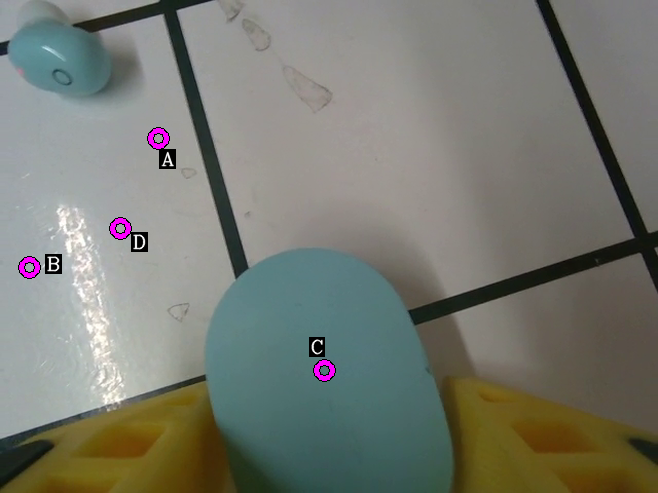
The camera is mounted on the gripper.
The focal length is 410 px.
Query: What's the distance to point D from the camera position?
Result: 4.0in
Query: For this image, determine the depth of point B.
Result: 3.9in
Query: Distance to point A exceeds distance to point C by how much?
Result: 1.3in
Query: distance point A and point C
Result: 2.9in
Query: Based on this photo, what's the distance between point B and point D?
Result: 1.0in
